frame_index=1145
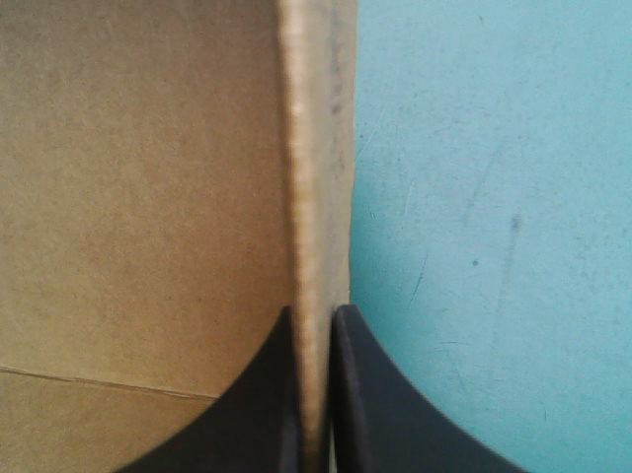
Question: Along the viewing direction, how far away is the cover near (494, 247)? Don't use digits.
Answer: Thirty-three centimetres.

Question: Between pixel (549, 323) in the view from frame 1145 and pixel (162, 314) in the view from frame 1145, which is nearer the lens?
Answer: Pixel (162, 314) in the view from frame 1145.

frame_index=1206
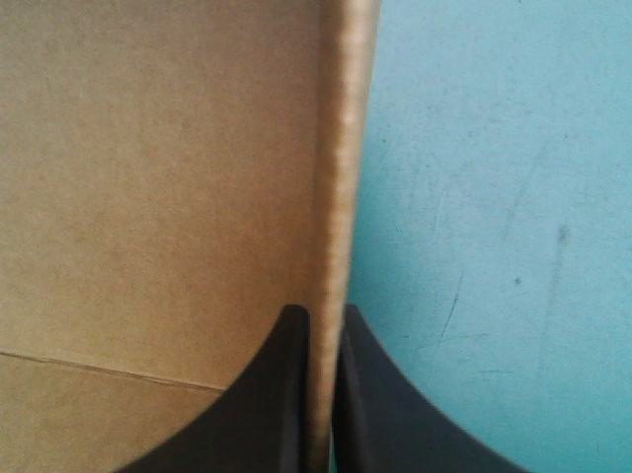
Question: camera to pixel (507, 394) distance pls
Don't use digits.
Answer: Twenty-nine centimetres.

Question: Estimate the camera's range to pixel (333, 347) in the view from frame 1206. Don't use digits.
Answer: Ten centimetres.

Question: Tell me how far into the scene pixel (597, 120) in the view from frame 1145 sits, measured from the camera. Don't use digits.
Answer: Thirty-three centimetres.

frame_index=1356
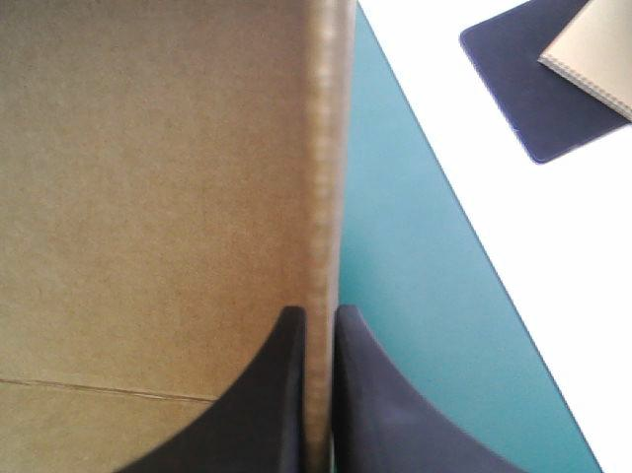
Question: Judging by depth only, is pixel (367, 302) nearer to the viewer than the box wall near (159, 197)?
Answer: No.

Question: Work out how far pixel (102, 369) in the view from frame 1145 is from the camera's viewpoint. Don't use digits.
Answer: Twenty centimetres.

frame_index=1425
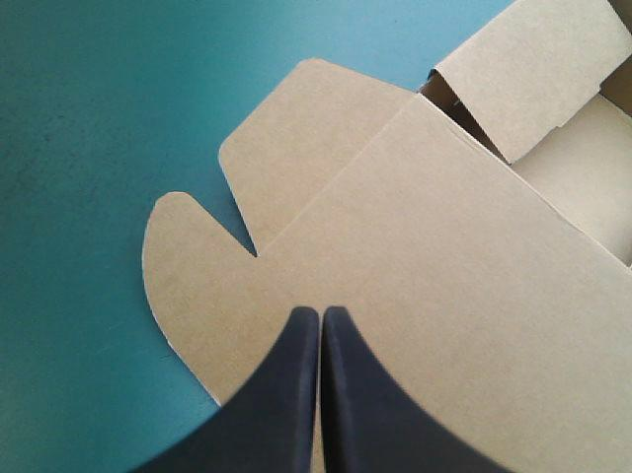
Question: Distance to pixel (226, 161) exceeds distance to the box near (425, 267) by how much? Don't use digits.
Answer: Eight centimetres.

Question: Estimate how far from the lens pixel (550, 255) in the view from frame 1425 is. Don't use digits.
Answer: Thirty-three centimetres.

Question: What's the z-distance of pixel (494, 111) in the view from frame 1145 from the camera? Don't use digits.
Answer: Thirty-four centimetres.

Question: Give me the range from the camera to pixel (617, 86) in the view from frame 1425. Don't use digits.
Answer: Forty-eight centimetres.

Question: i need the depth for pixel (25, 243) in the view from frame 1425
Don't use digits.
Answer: Forty-three centimetres.

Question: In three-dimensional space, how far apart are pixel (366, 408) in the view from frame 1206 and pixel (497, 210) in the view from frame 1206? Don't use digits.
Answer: Twenty-four centimetres.

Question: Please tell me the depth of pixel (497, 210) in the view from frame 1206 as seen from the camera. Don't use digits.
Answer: Twenty-nine centimetres.

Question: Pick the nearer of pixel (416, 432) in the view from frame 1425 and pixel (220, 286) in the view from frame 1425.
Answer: Pixel (416, 432) in the view from frame 1425.

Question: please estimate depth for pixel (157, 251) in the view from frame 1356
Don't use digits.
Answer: Eighteen centimetres.

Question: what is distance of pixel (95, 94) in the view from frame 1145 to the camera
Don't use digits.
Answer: Eighteen centimetres.

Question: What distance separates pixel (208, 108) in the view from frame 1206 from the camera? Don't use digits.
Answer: Seventeen centimetres.

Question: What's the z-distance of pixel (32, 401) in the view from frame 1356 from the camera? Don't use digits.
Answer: Twenty centimetres.

